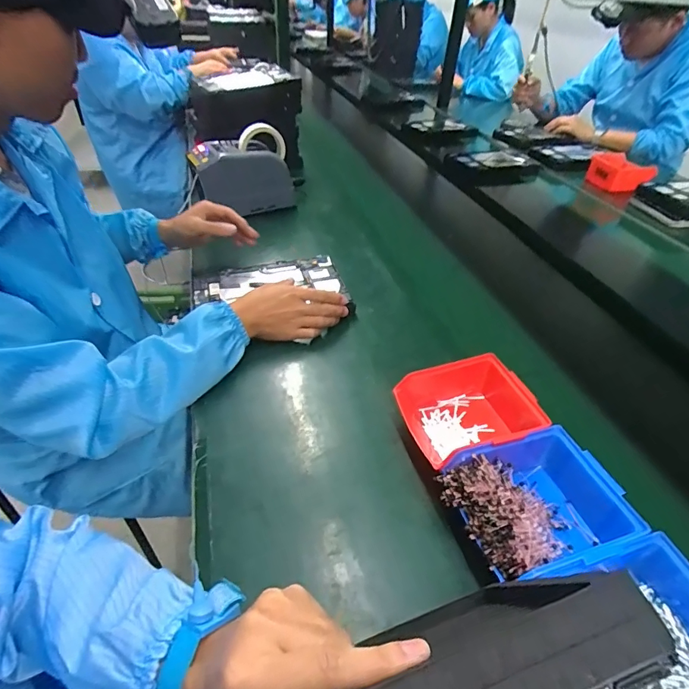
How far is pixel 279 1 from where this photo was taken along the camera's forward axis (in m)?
1.334

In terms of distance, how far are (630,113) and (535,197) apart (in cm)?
39.2

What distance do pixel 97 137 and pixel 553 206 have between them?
183.3 cm

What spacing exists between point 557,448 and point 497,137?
1.389 m

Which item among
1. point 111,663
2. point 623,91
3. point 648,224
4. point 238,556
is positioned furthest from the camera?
point 623,91

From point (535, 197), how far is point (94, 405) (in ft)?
5.809

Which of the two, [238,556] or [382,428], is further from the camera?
[382,428]

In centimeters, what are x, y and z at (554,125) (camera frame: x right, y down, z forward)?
(73.4, -76.5, 147.2)

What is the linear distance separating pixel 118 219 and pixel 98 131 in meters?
1.164

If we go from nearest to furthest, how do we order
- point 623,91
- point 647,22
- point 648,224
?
point 648,224
point 647,22
point 623,91

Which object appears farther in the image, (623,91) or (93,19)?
(623,91)

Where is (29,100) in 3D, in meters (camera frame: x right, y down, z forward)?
(-0.336, -0.260, 0.449)

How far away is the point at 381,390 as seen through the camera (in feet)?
1.879

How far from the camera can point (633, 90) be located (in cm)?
143.2

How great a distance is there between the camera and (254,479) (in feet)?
1.502

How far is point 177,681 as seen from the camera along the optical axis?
0.860 feet

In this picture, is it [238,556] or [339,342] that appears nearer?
[238,556]

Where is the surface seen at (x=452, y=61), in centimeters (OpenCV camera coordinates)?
(43.1, -112.9, 167.9)

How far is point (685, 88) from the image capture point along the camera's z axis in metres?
1.291

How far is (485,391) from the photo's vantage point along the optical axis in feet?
1.810

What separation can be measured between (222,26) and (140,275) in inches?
48.31

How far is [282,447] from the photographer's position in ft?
1.612

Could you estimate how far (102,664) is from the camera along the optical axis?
26.1 cm
